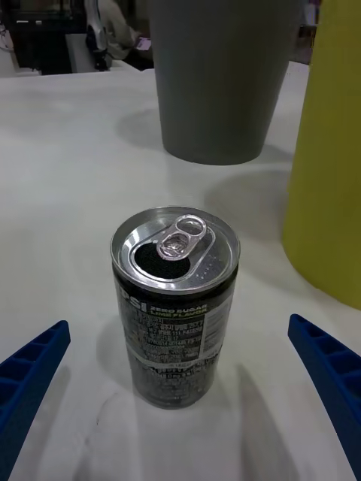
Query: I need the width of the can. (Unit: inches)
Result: 1.9 inches
